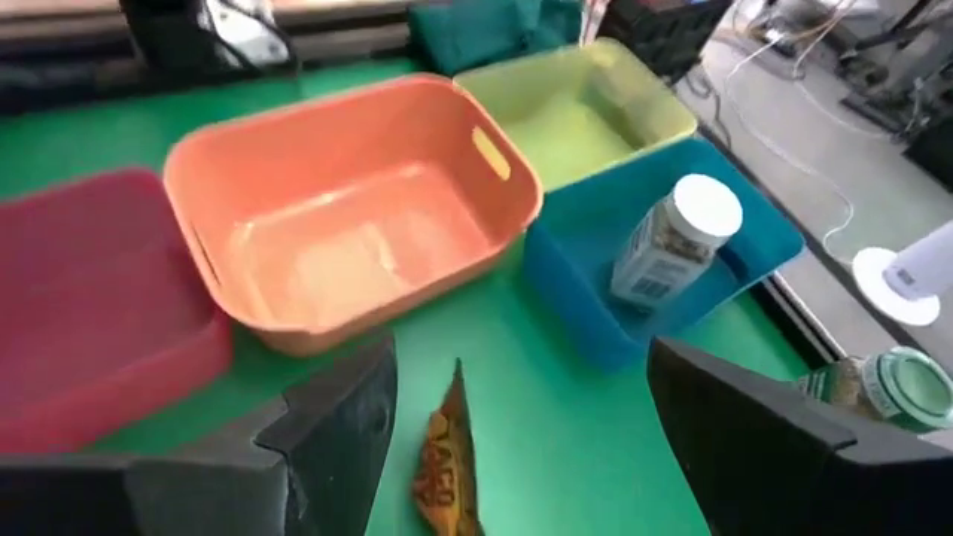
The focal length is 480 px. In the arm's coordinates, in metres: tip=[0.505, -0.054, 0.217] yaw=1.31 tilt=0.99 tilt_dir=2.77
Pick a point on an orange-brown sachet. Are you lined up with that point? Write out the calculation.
Orange-brown sachet: at (444, 465)
Spot straight below the gripper: (467, 463)
Gap right in the image ~ -0.006 m
Gap up in the image ~ 0.007 m
Image right, in the arm's axes = (cos(yaw), sin(yaw)) = (cos(1.31), sin(1.31)) = (0.258, 0.966)
Image up, in the arm's axes = (-sin(yaw), cos(yaw)) = (-0.966, 0.258)
Move = gap right * image right + gap up * image up = -0.006 * (0.258, 0.966) + 0.007 * (-0.966, 0.258) = (-0.008, -0.004) m
New position = tip + move = (0.505, -0.054) + (-0.008, -0.004) = (0.497, -0.058) m
Length of the move = sqrt((-0.008)**2 + (-0.004)**2) = 0.009 m
Lined up (within 0.02 m)? 0.009 < 0.02, so yes
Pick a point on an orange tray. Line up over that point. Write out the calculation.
Orange tray: at (346, 224)
Spot straight below the gripper: (467, 463)
Gap right in the image ~ -0.084 m
Gap up in the image ~ 0.191 m
Image right, in the arm's axes = (cos(yaw), sin(yaw)) = (cos(1.31), sin(1.31)) = (0.258, 0.966)
Image up, in the arm's axes = (-sin(yaw), cos(yaw)) = (-0.966, 0.258)
Move = gap right * image right + gap up * image up = -0.084 * (0.258, 0.966) + 0.191 * (-0.966, 0.258) = (-0.206, -0.032) m
New position = tip + move = (0.505, -0.054) + (-0.206, -0.032) = (0.299, -0.086) m
Length of the move = sqrt((-0.206)**2 + (-0.032)**2) = 0.208 m
Lined up already (within 0.02 m)? 0.208 >= 0.02, so no
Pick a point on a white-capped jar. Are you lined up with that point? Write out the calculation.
White-capped jar: at (678, 243)
Spot straight below the gripper: (467, 463)
Gap right in the image ~ 0.129 m
Gap up in the image ~ 0.139 m
Image right, in the arm's axes = (cos(yaw), sin(yaw)) = (cos(1.31), sin(1.31)) = (0.258, 0.966)
Image up, in the arm's axes = (-sin(yaw), cos(yaw)) = (-0.966, 0.258)
Move = gap right * image right + gap up * image up = 0.129 * (0.258, 0.966) + 0.139 * (-0.966, 0.258) = (-0.101, 0.160) m
New position = tip + move = (0.505, -0.054) + (-0.101, 0.160) = (0.404, 0.106) m
Length of the move = sqrt((-0.101)**2 + 0.160**2) = 0.189 m
Lined up (within 0.02 m)? 0.189 >= 0.02, so no
